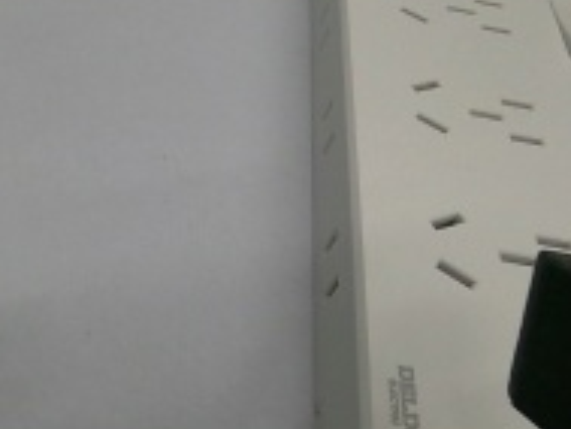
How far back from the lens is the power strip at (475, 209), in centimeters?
15.6
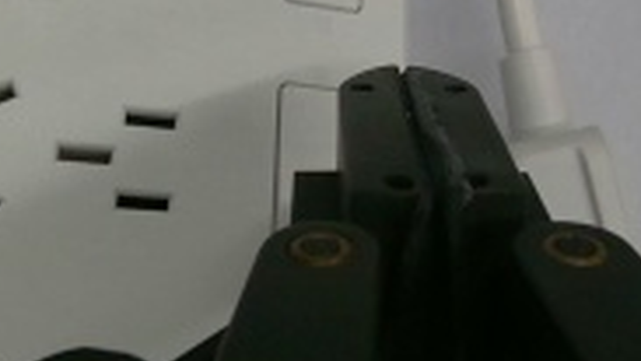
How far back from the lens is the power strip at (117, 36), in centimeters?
12.0
